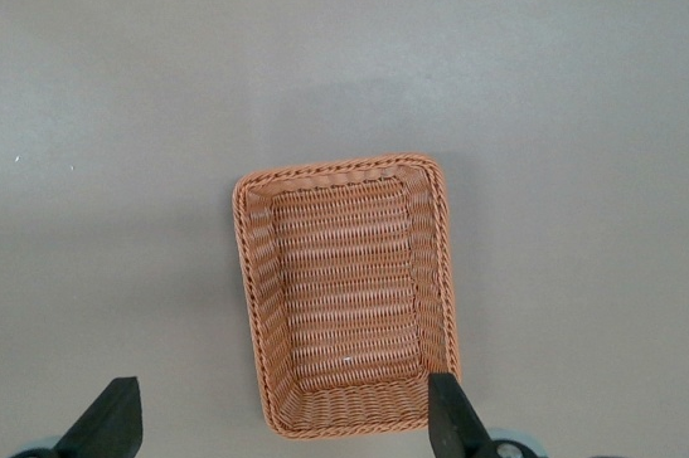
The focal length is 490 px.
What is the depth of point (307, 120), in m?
0.607
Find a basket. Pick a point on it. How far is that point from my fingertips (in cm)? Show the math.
Where the fingertips would meet: at (285, 383), depth ≈ 16.4 cm
Basket: at (344, 240), depth ≈ 62.4 cm
Forward = object depth - fingertip depth = 62.4 - 16.4 = 46.0 cm
Right of the fingertips ≈ 4.5 cm
Down from the fingertips ≈ -1.5 cm
Total distance = sqrt(forward^2 + right^2 + down^2) = sqrt(46.0^2 + 4.5^2 + (-1.5)^2) = 46.2 cm
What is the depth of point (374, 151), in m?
0.609
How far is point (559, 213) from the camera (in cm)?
61.0
